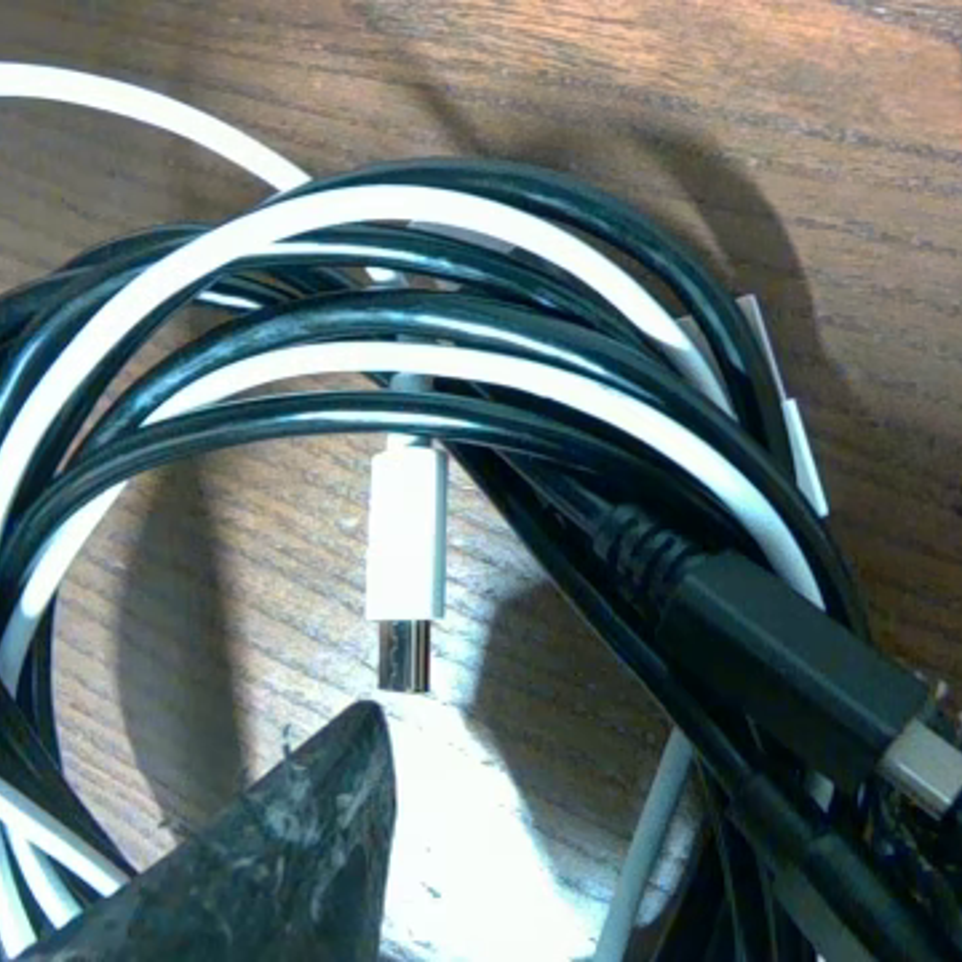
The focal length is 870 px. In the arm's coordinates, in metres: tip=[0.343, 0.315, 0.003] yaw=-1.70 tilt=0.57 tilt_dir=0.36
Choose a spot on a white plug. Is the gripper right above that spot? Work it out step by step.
White plug: at (404, 546)
Going straight down, the gripper lands at: (631, 773)
Error right in the picture ≈ -0.017 m
Error up in the picture ≈ 0.027 m
Picture right, in the arm's axes = (cos(yaw), sin(yaw)) = (cos(-1.70), sin(-1.70)) = (-0.129, -0.992)
Picture up, in the arm's axes = (-sin(yaw), cos(yaw)) = (0.992, -0.129)
Move = error right × picture right + error up × picture up = -0.017 × (-0.129, -0.992) + 0.027 × (0.992, -0.129) = (0.029, 0.013) m
New position = tip + move = (0.343, 0.315) + (0.029, 0.013) = (0.372, 0.328) m
Length of the move = √(0.029² + 0.013²) = 0.032 m
Lined up (within 0.02 m)? 0.032 ≥ 0.02, so no
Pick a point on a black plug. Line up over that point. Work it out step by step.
Black plug: at (792, 656)
Going straight down, the gripper lands at: (631, 773)
Error right in the picture ≈ 0.022 m
Error up in the picture ≈ 0.019 m
Picture right, in the arm's axes = (cos(yaw), sin(yaw)) = (cos(-1.70), sin(-1.70)) = (-0.129, -0.992)
Picture up, in the arm's axes = (-sin(yaw), cos(yaw)) = (0.992, -0.129)
Move = error right × picture right + error up × picture up = 0.022 × (-0.129, -0.992) + 0.019 × (0.992, -0.129) = (0.016, -0.024) m
New position = tip + move = (0.343, 0.315) + (0.016, -0.024) = (0.359, 0.291) m
Length of the move = √(0.016² + (-0.024)²) = 0.029 m
Lined up to begin with (within 0.02 m)? 0.029 ≥ 0.02, so no
